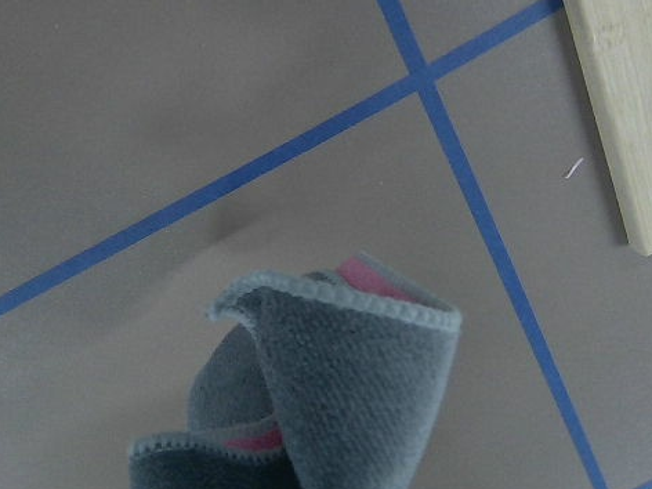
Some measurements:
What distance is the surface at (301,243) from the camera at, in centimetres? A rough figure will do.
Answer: 37 cm.
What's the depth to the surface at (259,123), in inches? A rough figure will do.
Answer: 13 in.
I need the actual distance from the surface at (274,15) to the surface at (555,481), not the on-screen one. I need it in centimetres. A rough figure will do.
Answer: 40 cm.
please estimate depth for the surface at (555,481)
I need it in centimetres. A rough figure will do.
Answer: 50 cm.
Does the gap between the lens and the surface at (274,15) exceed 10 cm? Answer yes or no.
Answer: Yes.
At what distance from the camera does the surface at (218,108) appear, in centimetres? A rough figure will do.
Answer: 33 cm.
